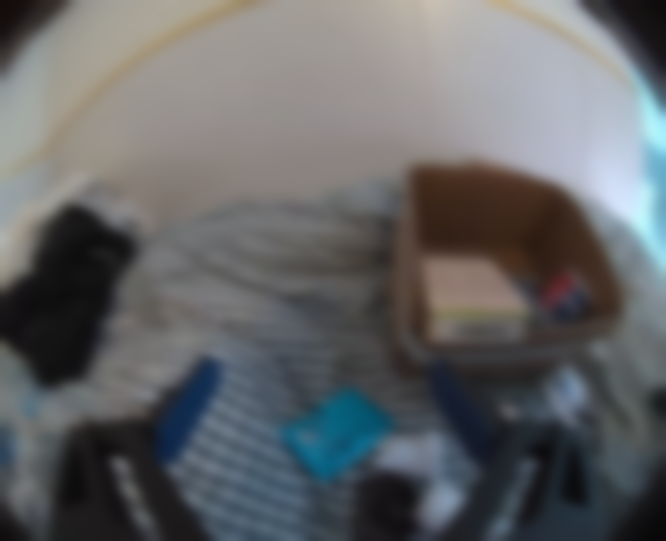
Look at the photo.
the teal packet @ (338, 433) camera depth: 22 centimetres.
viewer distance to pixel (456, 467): 18 centimetres.
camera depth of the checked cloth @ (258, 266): 39 centimetres.
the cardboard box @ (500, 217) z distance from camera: 32 centimetres.
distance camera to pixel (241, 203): 46 centimetres.
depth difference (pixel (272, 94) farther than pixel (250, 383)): 14 centimetres.
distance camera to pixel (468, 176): 28 centimetres.
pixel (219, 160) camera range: 46 centimetres.
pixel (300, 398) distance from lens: 27 centimetres.
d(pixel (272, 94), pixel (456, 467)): 61 centimetres.
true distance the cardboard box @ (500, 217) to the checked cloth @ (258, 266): 39 centimetres.
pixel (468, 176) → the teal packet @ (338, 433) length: 34 centimetres.
